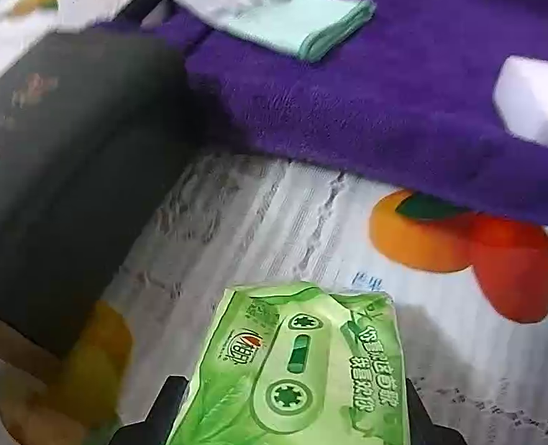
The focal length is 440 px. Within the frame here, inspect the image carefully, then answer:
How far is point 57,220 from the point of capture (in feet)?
0.404

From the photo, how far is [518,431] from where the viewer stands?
0.412ft

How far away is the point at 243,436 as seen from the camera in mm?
83

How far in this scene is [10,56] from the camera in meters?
0.272

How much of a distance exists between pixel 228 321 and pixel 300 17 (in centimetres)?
19.7

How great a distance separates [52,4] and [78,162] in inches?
11.09

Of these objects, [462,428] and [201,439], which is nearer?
[201,439]

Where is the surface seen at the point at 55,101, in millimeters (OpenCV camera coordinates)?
(-75, -43, 135)

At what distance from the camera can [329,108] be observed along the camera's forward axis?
0.163 meters

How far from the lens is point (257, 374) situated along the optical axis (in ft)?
0.316

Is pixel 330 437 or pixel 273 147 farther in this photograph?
pixel 273 147

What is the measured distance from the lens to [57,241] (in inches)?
4.93

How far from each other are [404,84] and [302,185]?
0.278ft

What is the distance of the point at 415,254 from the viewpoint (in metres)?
0.165

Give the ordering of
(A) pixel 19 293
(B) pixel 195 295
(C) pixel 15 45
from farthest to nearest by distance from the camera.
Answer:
1. (C) pixel 15 45
2. (B) pixel 195 295
3. (A) pixel 19 293

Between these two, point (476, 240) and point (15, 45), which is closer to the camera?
point (476, 240)

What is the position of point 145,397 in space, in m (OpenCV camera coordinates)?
(-0.045, 0.059, 0.140)

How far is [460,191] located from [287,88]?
80 mm

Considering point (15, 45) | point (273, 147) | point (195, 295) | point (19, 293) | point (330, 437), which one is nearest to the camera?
point (330, 437)

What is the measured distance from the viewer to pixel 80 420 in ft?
0.445

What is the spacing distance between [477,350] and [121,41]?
0.175 m

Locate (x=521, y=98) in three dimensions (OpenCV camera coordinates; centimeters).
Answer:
(11.5, -6.2, 18.1)

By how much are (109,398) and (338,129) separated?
0.131 metres
